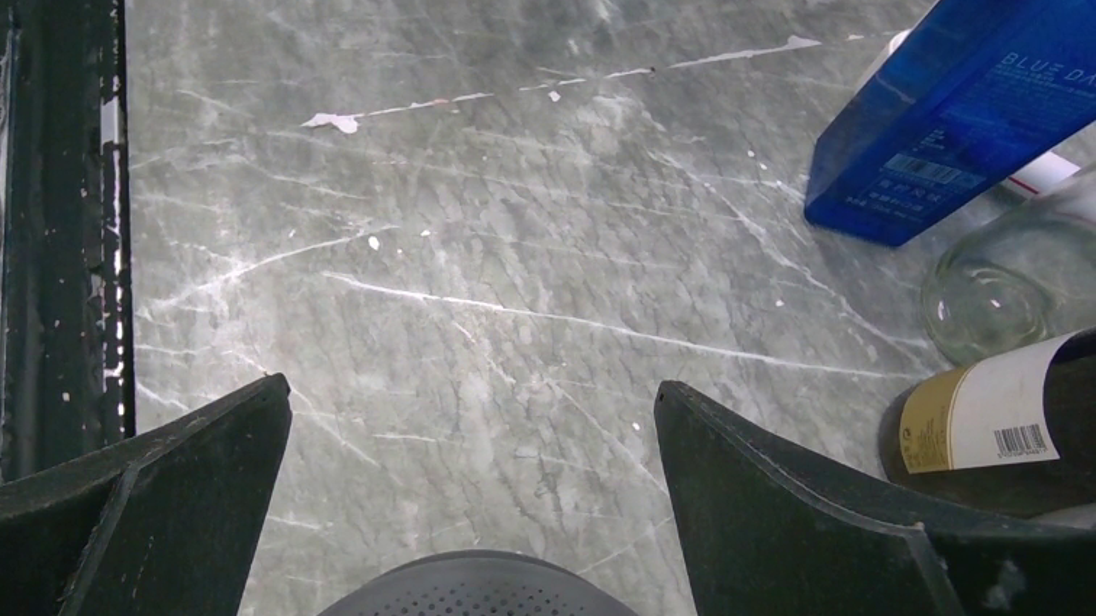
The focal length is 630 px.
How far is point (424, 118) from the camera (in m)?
0.375
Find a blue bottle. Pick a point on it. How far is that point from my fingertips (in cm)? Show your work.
Where the fingertips would meet: at (468, 396), depth ≈ 14.9 cm
Blue bottle: at (979, 94), depth ≈ 24.4 cm
Forward = object depth - fingertip depth = 24.4 - 14.9 = 9.5 cm
Right of the fingertips ≈ 19.7 cm
Down from the fingertips ≈ -10.6 cm
Distance = sqrt(forward^2 + right^2 + down^2) = sqrt(9.5^2 + 19.7^2 + (-10.6)^2) = 24.3 cm
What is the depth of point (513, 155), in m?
0.369
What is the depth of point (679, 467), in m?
0.130
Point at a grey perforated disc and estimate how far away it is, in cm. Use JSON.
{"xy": [470, 609], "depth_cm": 23.3}
